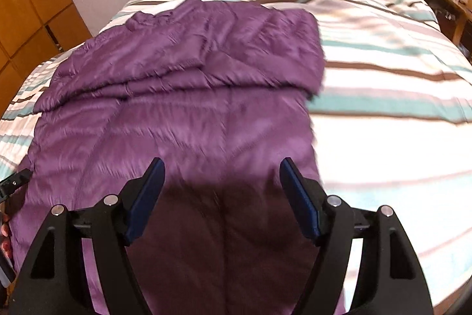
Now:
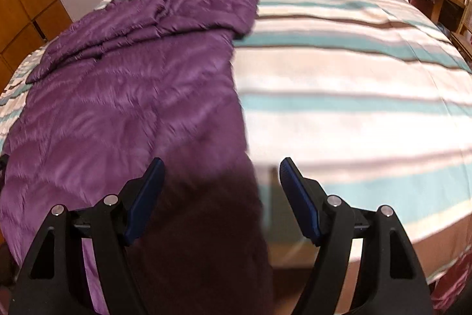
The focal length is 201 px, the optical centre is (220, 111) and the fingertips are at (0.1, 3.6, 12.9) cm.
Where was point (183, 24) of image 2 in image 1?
[242, 76]
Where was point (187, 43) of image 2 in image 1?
[253, 107]
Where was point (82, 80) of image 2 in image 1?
[105, 133]
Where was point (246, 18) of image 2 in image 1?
[317, 73]
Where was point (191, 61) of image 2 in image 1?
[265, 140]
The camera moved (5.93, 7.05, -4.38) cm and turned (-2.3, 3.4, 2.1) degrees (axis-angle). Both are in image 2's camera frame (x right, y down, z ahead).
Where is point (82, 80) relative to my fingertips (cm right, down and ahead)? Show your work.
In image 1: (105, 133)
Lens distortion: too large to triangulate
Estimated depth ≈ 23.8 cm
Right of the camera ≈ -19.9 cm
Down from the camera ≈ -4.5 cm
Offset = (right, down, depth) − fingertips = (-19.9, -4.5, 23.8) − (0.1, 3.6, 12.9) = (-20.0, -8.1, 10.9) cm
Between the fingers? no
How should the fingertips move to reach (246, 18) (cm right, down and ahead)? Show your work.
In image 1: (317, 73)
Lens distortion: too large to triangulate
Estimated depth ≈ 24.8 cm
Right of the camera ≈ 3.4 cm
Down from the camera ≈ -12.4 cm
Offset = (right, down, depth) − fingertips = (3.4, -12.4, 24.8) − (0.1, 3.6, 12.9) = (3.3, -16.0, 11.9) cm
Between the fingers? no
